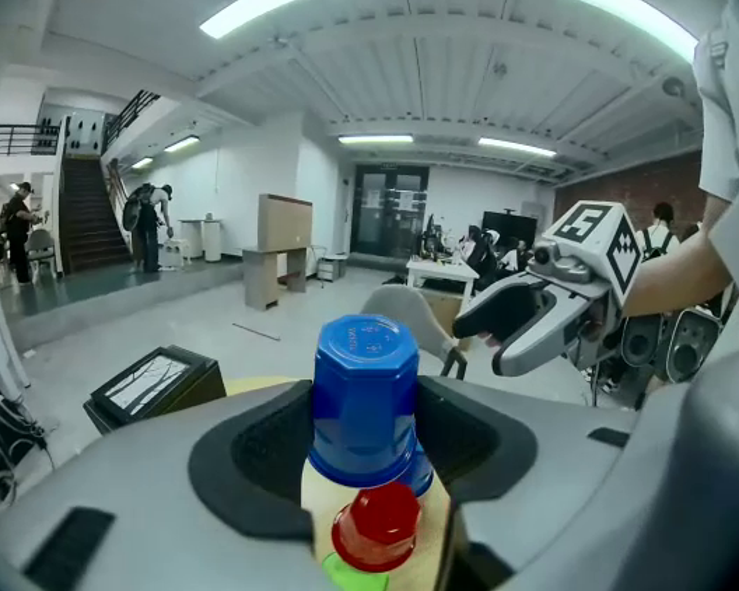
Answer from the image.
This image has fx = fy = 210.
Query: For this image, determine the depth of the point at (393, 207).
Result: Looks like 4785 millimeters.
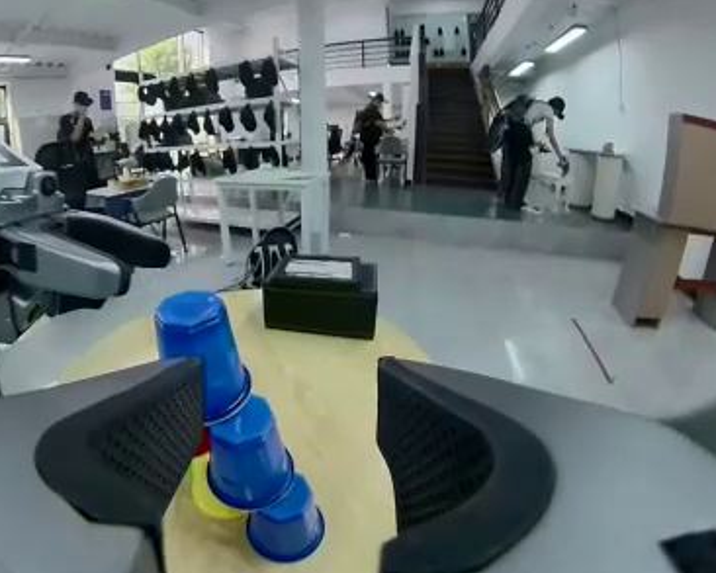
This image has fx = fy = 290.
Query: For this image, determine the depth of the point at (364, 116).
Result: Looks like 4138 millimeters.
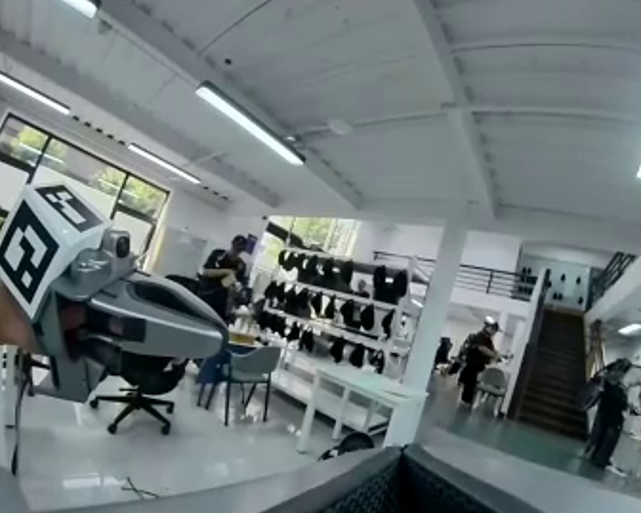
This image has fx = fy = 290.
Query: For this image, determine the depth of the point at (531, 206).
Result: Looks like 2519 millimeters.
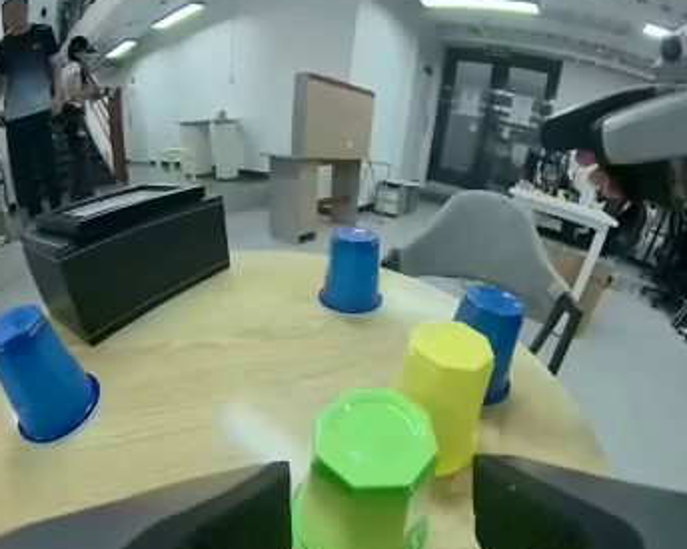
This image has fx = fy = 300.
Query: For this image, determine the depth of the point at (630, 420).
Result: Looks like 999 millimeters.
